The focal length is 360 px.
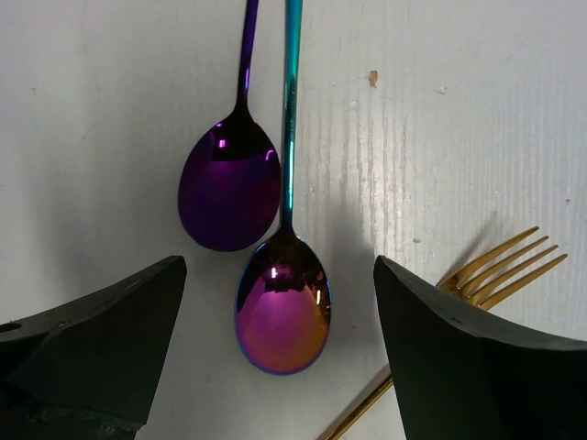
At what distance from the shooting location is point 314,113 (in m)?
0.147

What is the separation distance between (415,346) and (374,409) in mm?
82

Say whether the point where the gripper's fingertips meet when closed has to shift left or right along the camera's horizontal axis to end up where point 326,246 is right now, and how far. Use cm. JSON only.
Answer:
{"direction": "right", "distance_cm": 2.0}

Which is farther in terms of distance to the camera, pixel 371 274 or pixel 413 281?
pixel 371 274

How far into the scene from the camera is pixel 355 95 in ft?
0.479

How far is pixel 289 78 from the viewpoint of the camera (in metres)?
0.144

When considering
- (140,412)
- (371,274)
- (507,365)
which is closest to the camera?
(507,365)

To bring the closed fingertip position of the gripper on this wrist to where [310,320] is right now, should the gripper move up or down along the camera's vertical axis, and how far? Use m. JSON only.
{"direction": "down", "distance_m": 0.019}

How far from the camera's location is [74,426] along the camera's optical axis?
0.078m

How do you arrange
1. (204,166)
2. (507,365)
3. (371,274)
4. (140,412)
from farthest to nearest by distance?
(371,274)
(204,166)
(140,412)
(507,365)

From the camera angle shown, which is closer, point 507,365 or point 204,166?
point 507,365

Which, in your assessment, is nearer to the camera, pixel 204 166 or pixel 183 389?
pixel 204 166

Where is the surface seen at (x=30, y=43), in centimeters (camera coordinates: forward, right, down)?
(14.1, -10.4, -7.2)

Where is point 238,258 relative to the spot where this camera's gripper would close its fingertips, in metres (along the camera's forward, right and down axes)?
(0.004, -0.018, -0.002)

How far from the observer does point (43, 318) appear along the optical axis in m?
0.082

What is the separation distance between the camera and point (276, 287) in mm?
133

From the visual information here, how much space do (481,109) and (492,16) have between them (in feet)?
0.121

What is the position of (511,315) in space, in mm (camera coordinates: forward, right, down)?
(161, 98, 41)

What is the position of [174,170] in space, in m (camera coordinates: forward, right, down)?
(0.148, -0.049, -0.023)

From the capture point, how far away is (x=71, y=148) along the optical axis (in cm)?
14.6

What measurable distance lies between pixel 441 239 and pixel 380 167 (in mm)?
42

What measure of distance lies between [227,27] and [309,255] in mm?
96

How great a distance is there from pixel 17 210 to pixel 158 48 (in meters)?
0.090

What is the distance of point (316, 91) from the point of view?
0.146m

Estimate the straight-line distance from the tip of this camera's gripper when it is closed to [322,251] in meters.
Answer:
0.020

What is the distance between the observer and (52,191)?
0.149m

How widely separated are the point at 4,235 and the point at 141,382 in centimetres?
9.7
